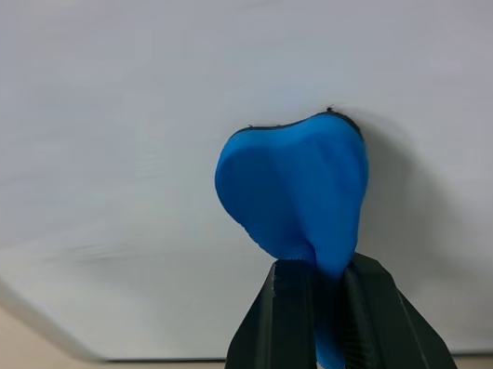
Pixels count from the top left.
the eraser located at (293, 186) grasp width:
3 centimetres
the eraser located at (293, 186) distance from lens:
8 centimetres
